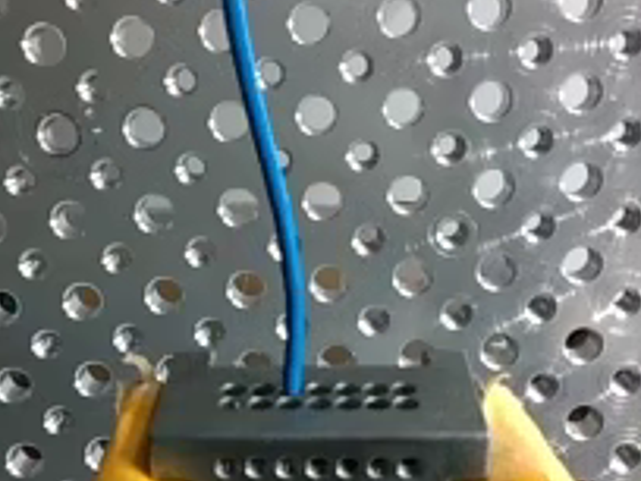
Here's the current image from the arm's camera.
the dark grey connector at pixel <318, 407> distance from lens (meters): 0.123
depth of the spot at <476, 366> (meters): 0.232
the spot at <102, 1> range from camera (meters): 0.213
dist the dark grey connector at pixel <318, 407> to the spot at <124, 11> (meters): 0.124
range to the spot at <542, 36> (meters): 0.216
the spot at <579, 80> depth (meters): 0.220
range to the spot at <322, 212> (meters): 0.224
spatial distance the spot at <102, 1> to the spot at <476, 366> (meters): 0.122
